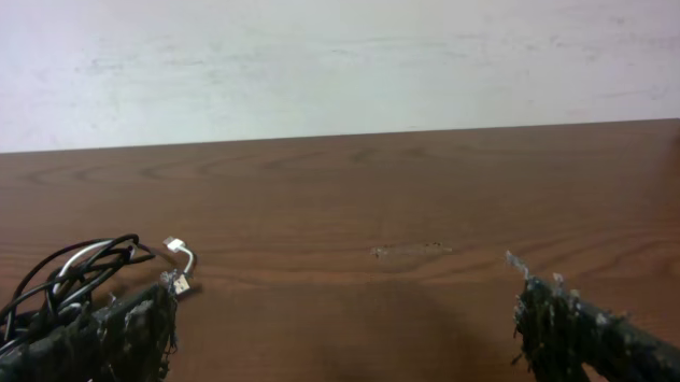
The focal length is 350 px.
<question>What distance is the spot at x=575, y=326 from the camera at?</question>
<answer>It's roughly 7.3 cm from the lens.</answer>
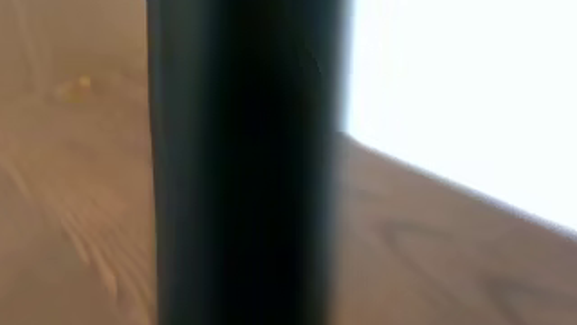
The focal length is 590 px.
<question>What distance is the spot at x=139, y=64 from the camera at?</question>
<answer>It's roughly 101.6 cm from the lens.</answer>
